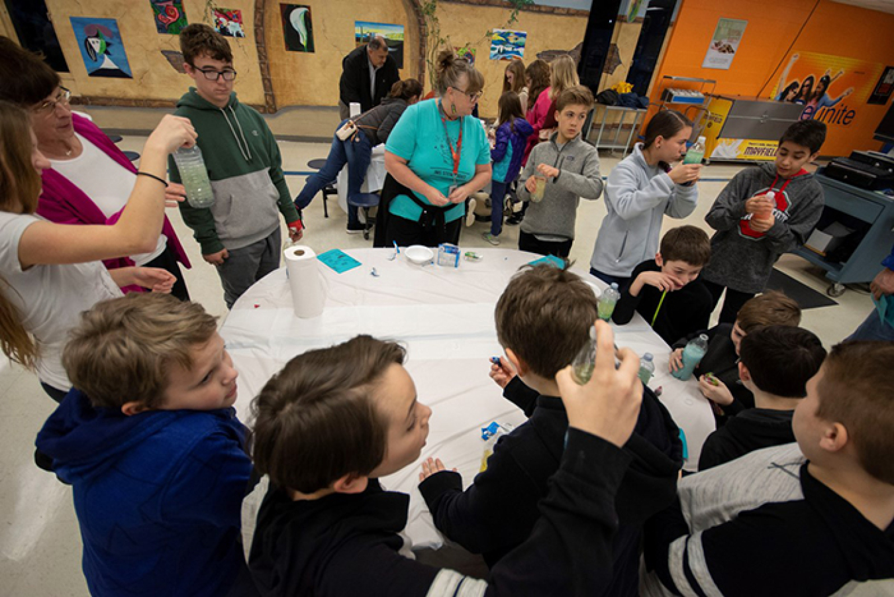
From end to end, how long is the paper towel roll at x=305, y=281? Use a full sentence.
The longest measurement of the paper towel roll at x=305, y=281 is around 0.8 feet.

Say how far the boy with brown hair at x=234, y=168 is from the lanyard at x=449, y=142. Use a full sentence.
The estimated distance from the lanyard at x=449, y=142 to the boy with brown hair at x=234, y=168 is 2.9 feet.

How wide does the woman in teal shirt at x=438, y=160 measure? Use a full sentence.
Measured across, the woman in teal shirt at x=438, y=160 comes to 1.5 feet.

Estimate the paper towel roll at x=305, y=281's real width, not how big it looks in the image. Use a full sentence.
The paper towel roll at x=305, y=281 measures 0.4 feet across.

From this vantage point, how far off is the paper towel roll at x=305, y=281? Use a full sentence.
Along the camera's viewing axis, the paper towel roll at x=305, y=281 is 5.5 feet out.

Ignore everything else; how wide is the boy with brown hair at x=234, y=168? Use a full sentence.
The true width of the boy with brown hair at x=234, y=168 is 1.4 feet.

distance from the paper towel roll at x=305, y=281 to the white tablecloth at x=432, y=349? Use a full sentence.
Taking depth into account, the paper towel roll at x=305, y=281 and the white tablecloth at x=432, y=349 are 1.6 feet apart.

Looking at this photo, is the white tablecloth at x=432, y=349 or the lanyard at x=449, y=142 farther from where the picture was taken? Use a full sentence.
Given the white tablecloth at x=432, y=349 and the lanyard at x=449, y=142, the farther one from the lens is the lanyard.

